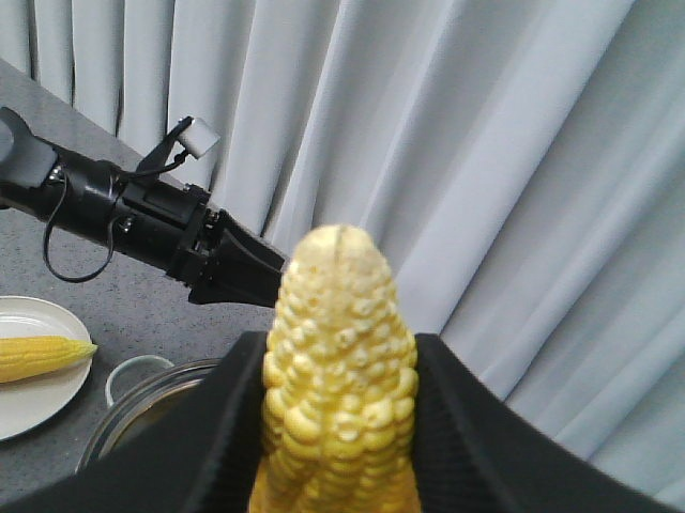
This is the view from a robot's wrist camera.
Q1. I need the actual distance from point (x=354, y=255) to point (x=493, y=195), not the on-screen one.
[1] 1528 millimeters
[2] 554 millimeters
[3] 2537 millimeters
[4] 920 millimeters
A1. 2

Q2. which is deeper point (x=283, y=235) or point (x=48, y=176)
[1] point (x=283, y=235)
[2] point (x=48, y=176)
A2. 1

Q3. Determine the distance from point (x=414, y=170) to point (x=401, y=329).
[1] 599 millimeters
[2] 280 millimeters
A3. 1

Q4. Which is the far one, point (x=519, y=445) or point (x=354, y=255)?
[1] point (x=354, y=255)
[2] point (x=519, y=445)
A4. 1

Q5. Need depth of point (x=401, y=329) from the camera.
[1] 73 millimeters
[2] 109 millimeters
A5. 2

